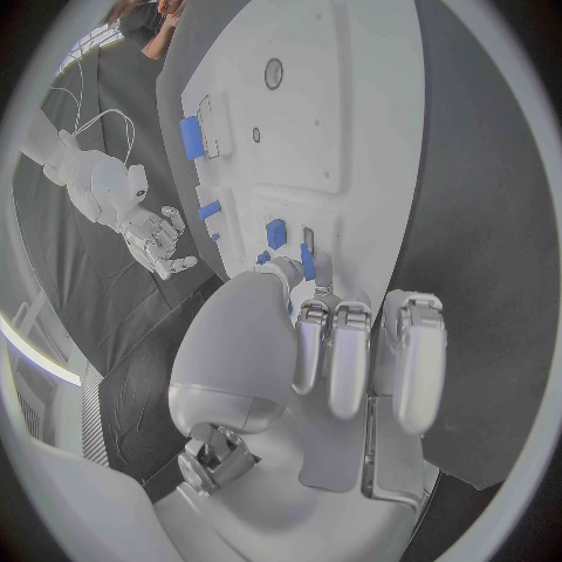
Is it pixel (322, 131) or pixel (225, 118) that's closer to the camera? Answer: pixel (322, 131)
Along the viewing direction, how far away is pixel (242, 205)? Answer: 21.8cm
Camera-to-pixel (328, 262) range? Answer: 13.4cm
Is pixel (383, 160) further away from the camera than pixel (197, 287)? (Y/N) Answer: N
How far from the camera would you say pixel (239, 240) is? Answer: 26.4cm
Taking depth into account, what's the distance between pixel (197, 287) and pixel (225, 118)? Answer: 125.0cm
how far is it pixel (383, 160) to pixel (322, 131) Answer: 4.4cm
